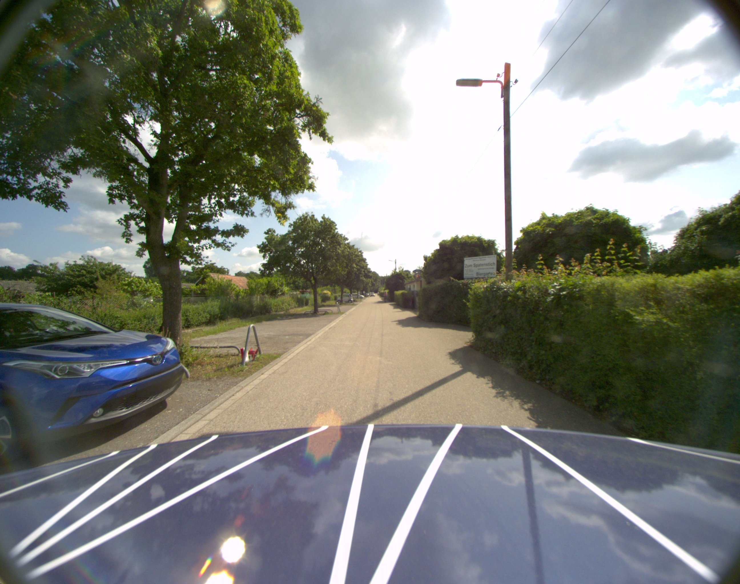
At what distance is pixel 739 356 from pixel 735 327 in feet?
0.80

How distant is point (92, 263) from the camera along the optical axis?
18.7 m

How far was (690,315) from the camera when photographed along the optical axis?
253cm

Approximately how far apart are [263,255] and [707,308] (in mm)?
20120

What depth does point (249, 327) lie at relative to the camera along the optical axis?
1338 cm

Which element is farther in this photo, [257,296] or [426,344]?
[257,296]

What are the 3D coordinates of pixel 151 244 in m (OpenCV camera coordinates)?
(-4.66, -1.08, 5.51)

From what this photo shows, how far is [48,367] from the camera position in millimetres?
2751

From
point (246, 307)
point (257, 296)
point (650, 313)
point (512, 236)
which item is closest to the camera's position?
point (650, 313)

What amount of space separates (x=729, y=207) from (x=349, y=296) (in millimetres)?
36685

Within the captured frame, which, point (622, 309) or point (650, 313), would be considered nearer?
point (650, 313)

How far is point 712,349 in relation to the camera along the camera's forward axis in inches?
85.4

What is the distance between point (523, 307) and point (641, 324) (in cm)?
193

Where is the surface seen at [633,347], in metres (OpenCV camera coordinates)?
(2.75, 0.55, 2.73)

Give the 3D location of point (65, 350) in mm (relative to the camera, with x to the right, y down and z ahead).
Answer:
(-3859, 707, 3278)

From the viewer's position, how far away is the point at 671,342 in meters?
2.47

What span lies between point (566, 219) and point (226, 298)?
66.6ft

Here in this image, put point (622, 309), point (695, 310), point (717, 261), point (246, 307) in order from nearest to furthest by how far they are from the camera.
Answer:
1. point (695, 310)
2. point (622, 309)
3. point (717, 261)
4. point (246, 307)

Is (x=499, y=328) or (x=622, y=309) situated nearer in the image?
(x=622, y=309)

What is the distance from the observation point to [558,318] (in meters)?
4.03

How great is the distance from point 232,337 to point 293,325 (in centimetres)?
394

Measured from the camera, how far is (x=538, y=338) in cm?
441

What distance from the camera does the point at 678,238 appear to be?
11.6 metres
